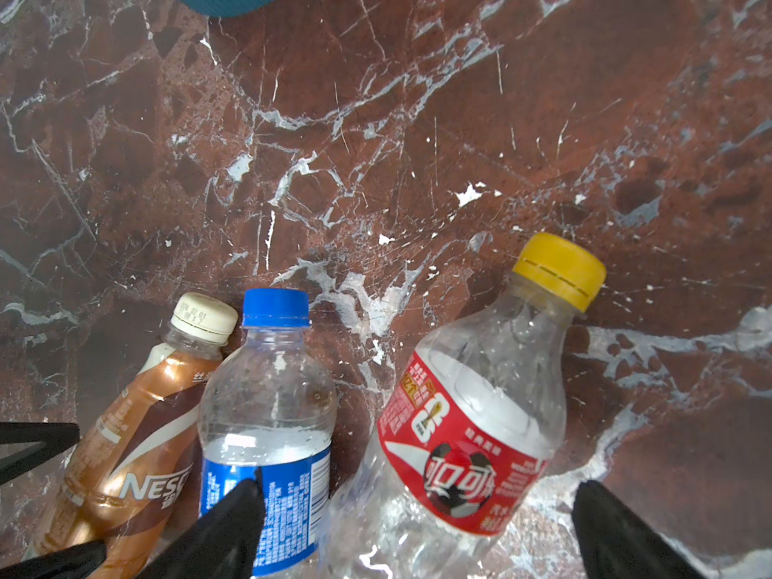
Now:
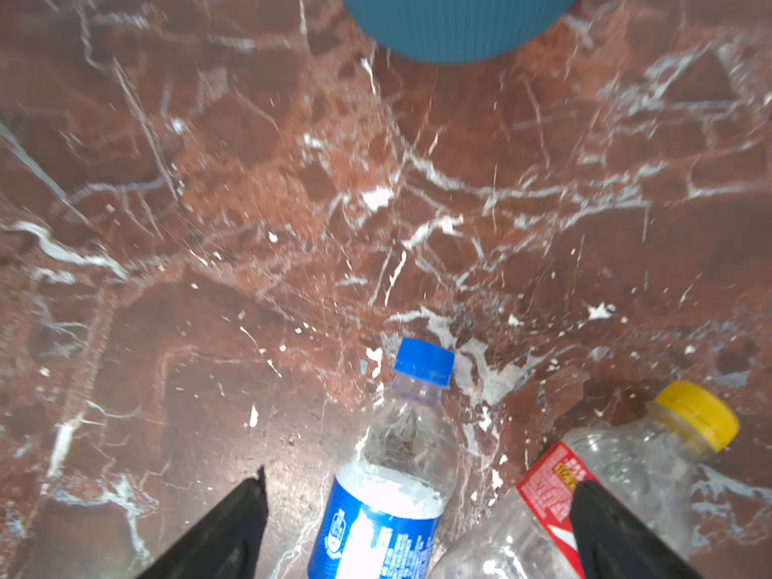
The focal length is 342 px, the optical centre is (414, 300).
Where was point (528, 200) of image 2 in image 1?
[372, 105]
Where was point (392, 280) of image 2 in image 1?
[268, 243]
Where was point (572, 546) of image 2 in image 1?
[403, 456]
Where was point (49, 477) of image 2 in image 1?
hidden
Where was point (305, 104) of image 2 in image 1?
[166, 106]
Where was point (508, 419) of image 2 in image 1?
[400, 345]
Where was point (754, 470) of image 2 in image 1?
[690, 317]
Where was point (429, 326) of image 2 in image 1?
[308, 276]
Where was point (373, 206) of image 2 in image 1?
[237, 177]
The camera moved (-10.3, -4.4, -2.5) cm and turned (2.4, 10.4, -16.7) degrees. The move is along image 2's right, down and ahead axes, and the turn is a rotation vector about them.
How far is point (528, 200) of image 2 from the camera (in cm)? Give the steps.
In image 1: (372, 105)
Lens distortion: small, but non-square pixels can throw off triangulation
Depth by eye ≈ 22.1 cm
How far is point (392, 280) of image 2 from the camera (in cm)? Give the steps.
In image 1: (268, 243)
Lens distortion: small
With the camera's turn undone = (268, 243) rotated by (-2.4, -10.4, 16.7) degrees = (214, 200)
Parallax in x = 214 − 392 = -178 px
Pixels from centre = 214 − 414 = -200 px
Depth = (focal length × move right − pixels from centre × move ahead) ÷ parallax = (342 × (-10.3) − (-200) × (-2.5)) ÷ (-178) = (-3522.6 − 500) ÷ (-178) = -4022.6 ÷ (-178) = 22.6 cm
